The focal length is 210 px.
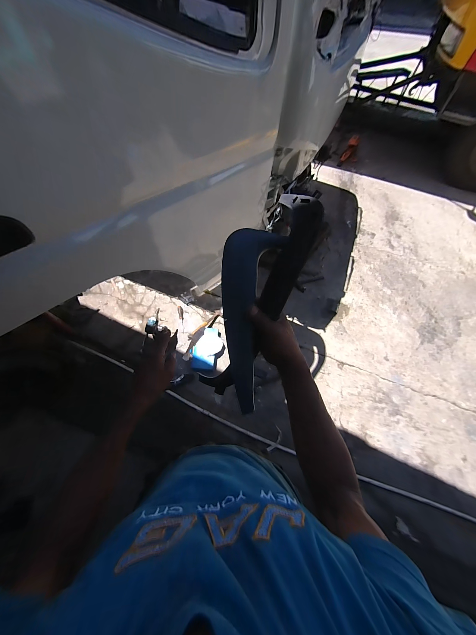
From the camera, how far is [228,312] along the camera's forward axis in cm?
39.4

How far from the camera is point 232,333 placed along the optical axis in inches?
15.46

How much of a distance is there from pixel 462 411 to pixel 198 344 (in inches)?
67.92

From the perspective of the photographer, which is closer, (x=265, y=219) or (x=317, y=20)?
(x=317, y=20)

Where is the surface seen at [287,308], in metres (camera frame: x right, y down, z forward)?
(0.391, -0.073, 1.704)

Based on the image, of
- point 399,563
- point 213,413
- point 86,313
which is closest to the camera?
point 399,563

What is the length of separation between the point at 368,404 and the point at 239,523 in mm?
1443

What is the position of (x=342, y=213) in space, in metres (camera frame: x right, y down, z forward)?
(1.042, -1.036, 2.144)

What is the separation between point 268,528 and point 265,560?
0.031 meters

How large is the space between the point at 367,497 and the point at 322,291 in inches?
52.46

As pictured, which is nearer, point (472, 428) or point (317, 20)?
point (317, 20)

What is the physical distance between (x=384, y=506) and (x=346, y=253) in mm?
1811

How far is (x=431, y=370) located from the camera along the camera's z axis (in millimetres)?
1491

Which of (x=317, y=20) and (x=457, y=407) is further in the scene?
(x=457, y=407)

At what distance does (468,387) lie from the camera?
1.432 metres

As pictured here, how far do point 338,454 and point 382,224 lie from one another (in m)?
2.496

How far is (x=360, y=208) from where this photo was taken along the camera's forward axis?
2.260 metres

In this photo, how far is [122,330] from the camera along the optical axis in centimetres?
157.6

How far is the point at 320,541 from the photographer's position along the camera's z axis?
219 mm

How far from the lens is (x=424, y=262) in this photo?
1.952 m

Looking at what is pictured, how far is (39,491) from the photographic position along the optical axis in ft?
3.787

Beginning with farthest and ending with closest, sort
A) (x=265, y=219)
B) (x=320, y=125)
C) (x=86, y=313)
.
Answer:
(x=86, y=313) → (x=265, y=219) → (x=320, y=125)

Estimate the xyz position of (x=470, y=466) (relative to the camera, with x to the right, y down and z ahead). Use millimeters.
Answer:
(1293, 830, 1196)
